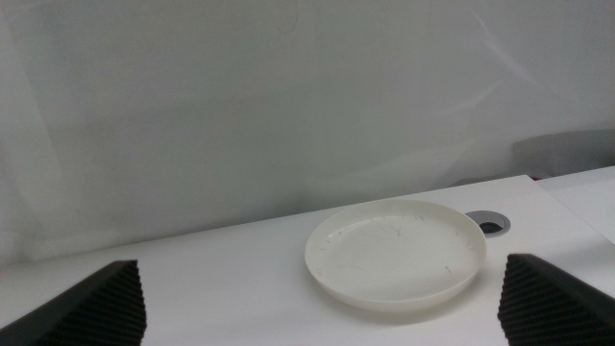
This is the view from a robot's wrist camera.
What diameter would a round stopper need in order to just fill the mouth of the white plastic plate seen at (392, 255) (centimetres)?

18

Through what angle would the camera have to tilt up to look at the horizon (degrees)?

21

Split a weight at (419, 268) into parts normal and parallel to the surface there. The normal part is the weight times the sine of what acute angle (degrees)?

88

